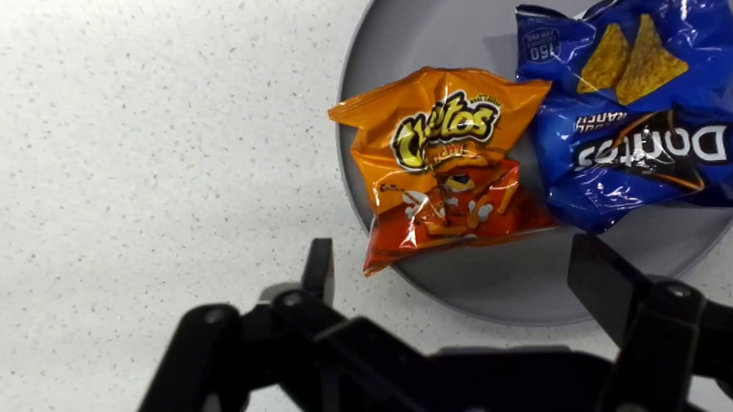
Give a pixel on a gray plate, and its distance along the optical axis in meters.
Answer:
(497,280), 0.300 meters

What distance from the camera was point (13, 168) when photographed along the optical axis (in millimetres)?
288

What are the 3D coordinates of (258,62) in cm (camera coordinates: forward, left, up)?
(27.1, 6.6, 8.8)

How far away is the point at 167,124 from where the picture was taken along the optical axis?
0.28 m

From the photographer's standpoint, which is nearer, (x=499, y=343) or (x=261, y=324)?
(x=261, y=324)

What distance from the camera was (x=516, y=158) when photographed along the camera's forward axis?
281mm

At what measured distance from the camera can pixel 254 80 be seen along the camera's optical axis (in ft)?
0.90

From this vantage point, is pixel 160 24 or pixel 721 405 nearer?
pixel 160 24

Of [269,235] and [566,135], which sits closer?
[566,135]

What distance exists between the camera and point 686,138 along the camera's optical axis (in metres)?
0.24

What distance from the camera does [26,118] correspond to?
11.01 inches

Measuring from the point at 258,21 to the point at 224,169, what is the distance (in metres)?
0.09

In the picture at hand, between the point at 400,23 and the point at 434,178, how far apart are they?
0.10 metres

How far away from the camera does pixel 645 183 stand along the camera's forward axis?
0.24 metres

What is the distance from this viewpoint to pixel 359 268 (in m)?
0.30

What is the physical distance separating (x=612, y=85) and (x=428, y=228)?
12.3 cm

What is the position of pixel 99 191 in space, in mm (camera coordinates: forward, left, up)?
(291, 176, 10)

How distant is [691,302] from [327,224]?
0.721ft
